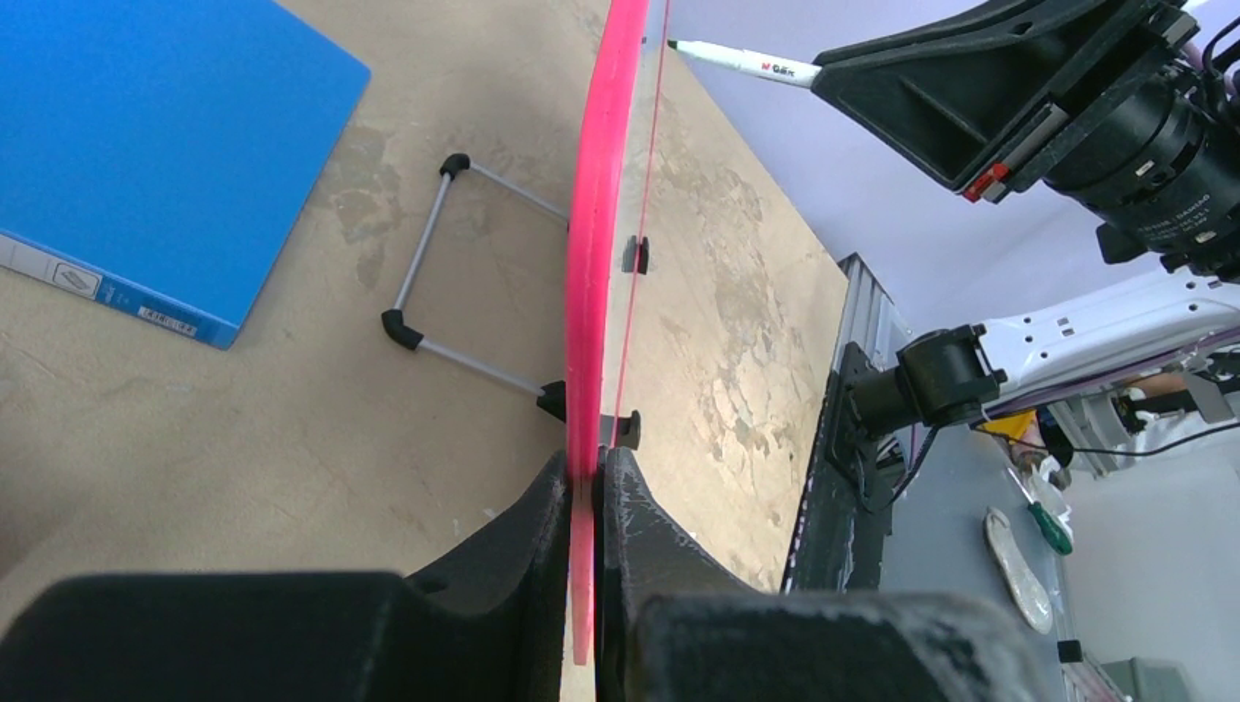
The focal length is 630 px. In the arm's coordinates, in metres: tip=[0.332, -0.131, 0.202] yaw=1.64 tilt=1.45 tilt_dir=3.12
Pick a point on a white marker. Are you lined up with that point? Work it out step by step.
White marker: at (777, 69)
Going straight down, the gripper lands at: (329, 601)
Error right in the picture ~ 0.069 m
Error up in the picture ~ 0.197 m
Picture right, in the arm's axes = (cos(yaw), sin(yaw)) = (cos(1.64), sin(1.64)) = (-0.069, 0.998)
Picture up, in the arm's axes = (-sin(yaw), cos(yaw)) = (-0.998, -0.069)
Move = error right * picture right + error up * picture up = 0.069 * (-0.069, 0.998) + 0.197 * (-0.998, -0.069) = (-0.201, 0.055) m
Target = tip + move = (0.332, -0.131) + (-0.201, 0.055) = (0.131, -0.076) m
Distance to move = sqrt((-0.201)**2 + 0.055**2) = 0.208 m
Lined up (within 0.02 m)? 0.208 >= 0.02, so no
